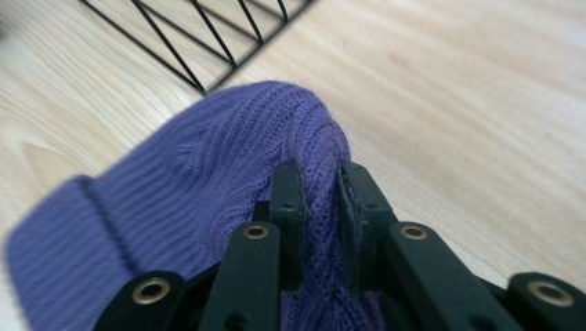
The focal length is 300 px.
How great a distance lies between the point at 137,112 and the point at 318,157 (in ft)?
0.59

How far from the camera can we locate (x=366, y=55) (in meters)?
0.23

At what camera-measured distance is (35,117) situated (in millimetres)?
237

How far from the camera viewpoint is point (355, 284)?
7.9cm

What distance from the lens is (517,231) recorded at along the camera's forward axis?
0.17m

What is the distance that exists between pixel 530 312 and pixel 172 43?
28.3 centimetres

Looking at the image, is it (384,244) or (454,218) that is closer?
(384,244)

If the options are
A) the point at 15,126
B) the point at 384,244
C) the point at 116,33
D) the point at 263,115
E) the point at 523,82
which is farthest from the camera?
the point at 116,33

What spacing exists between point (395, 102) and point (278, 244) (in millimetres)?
178

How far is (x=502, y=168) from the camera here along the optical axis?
18.8cm

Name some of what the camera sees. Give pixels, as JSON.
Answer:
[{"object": "purple beanie", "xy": [180, 200]}]

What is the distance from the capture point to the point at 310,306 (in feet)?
0.29

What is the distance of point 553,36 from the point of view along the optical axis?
22.5 centimetres

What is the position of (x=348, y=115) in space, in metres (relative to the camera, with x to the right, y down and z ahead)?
(0.040, -0.036, 0.213)

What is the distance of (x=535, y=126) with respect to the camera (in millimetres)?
198

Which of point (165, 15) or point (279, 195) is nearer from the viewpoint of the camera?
point (279, 195)

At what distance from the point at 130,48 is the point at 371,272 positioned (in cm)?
27.5

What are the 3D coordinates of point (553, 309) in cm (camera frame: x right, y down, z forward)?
(4.4, 2.4, 5.0)
